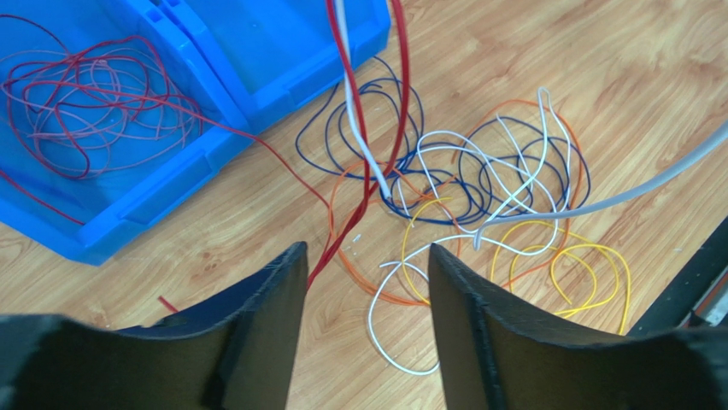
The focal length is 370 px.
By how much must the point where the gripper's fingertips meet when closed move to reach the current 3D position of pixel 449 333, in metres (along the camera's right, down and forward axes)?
(0.025, 0.019, -0.039)

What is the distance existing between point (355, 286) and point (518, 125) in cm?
22.4

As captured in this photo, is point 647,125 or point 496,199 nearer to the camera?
point 496,199

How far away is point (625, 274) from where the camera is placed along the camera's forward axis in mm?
328

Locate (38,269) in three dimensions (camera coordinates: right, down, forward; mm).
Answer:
(-264, 49, 290)

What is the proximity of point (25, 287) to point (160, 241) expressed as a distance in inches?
4.06

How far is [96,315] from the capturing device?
284 millimetres

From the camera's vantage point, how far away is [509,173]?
1.142ft

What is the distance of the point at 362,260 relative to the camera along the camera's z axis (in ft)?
1.027

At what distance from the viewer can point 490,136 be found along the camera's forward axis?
0.358 m

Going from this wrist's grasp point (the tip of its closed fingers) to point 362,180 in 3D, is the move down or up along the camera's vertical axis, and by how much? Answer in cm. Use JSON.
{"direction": "up", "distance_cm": 4.3}

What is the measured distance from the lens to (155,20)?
0.240m

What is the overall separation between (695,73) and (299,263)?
1.636ft

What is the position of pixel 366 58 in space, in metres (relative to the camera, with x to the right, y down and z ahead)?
(-0.003, -0.141, 0.345)

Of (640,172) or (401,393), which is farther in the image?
(640,172)

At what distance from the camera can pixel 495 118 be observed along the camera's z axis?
0.364m

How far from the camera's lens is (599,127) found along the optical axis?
1.220ft

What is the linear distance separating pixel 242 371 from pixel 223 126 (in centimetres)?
23.4

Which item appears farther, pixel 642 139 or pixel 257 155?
pixel 642 139

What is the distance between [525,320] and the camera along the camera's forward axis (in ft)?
0.250

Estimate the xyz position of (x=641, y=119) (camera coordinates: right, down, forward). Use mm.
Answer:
(282, -93, 379)

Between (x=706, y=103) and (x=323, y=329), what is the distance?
0.460 meters

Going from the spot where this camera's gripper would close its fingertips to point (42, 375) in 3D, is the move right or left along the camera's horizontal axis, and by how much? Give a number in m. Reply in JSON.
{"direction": "left", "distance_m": 0.029}

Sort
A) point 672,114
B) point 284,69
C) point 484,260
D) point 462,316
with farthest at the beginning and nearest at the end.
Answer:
point 672,114
point 284,69
point 484,260
point 462,316

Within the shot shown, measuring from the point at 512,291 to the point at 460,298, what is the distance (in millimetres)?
245

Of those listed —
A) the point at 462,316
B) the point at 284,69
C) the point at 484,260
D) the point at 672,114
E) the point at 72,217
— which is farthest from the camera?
the point at 672,114

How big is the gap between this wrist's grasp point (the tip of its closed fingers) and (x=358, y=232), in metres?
0.171
